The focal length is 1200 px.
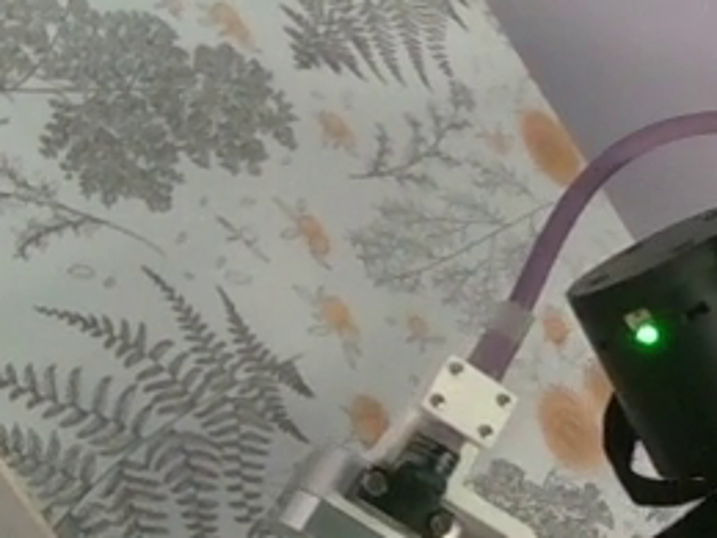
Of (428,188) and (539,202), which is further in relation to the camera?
(539,202)

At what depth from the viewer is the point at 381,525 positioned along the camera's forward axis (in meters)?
0.285

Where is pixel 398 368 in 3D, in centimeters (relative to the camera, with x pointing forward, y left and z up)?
(47.4, -1.7, -3.9)

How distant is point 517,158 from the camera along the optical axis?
1.983ft

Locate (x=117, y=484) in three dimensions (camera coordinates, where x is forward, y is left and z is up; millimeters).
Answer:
(374, 68, -64)

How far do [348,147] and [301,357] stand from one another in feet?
0.373

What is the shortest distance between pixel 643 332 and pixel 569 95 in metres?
0.434

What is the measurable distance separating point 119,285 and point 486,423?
162 millimetres

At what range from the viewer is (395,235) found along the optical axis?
513 mm

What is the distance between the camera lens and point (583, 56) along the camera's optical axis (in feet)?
2.294

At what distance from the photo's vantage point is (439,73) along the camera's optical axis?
0.598 metres

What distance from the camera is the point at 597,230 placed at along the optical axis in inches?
24.54

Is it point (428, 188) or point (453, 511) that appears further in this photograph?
point (428, 188)

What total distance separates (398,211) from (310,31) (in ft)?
0.291

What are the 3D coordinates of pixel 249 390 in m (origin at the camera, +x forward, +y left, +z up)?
(0.423, 0.035, -0.041)

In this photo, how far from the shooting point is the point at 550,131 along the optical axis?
641mm

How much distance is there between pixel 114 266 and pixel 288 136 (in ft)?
0.374

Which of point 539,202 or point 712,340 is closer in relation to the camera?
point 712,340

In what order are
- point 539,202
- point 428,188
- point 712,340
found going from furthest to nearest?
point 539,202
point 428,188
point 712,340

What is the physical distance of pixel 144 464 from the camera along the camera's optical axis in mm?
383

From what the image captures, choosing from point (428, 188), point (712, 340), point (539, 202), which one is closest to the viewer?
point (712, 340)

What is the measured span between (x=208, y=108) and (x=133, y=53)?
0.103 feet

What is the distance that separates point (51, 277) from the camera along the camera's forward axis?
39.8 centimetres
